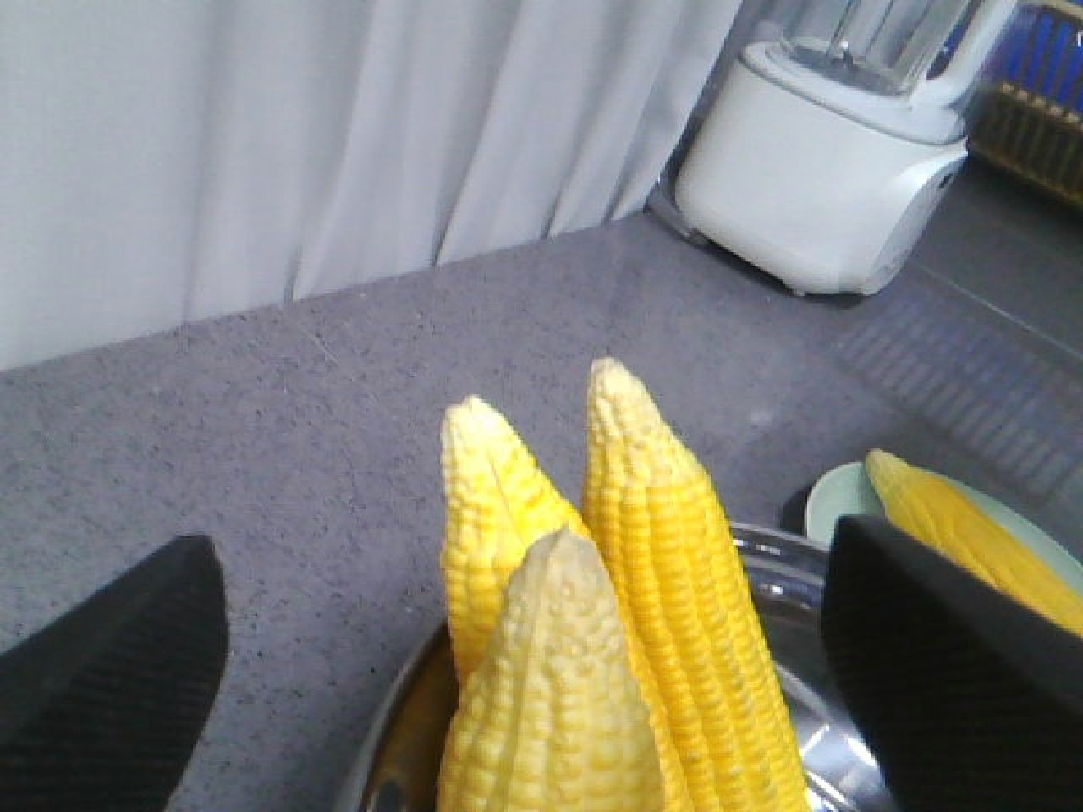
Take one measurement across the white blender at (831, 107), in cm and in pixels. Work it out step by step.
Real size ~ 20.1 cm
Endpoints: (738, 58), (954, 172)
Size in pixels = sqrt((954 - 738)**2 + (172 - 58)**2) = 244 px
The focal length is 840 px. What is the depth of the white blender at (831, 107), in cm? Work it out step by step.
Distance from the camera = focal length * real size / size in pixels = 840 * 20.1 / 244 = 69.2 cm
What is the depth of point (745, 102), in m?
0.710
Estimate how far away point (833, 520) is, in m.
0.516
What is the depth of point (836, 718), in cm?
30.1
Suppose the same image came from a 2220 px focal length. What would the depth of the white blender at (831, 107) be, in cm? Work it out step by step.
Distance from the camera = focal length * real size / size in pixels = 2220 * 20.1 / 244 = 182.9 cm
